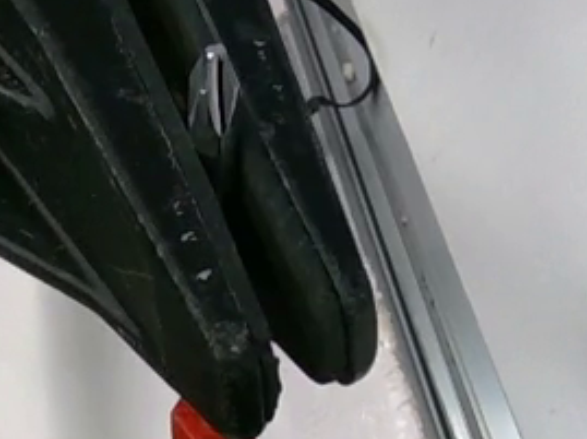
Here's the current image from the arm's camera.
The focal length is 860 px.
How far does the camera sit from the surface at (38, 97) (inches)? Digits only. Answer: 4.2
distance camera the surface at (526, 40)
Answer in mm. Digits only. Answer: 444
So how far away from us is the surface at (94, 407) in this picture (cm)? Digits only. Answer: 58.4
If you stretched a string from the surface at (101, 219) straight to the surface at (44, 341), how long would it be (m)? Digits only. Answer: 0.594
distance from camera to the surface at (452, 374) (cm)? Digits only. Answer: 40.1
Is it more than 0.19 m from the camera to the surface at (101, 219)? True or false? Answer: false
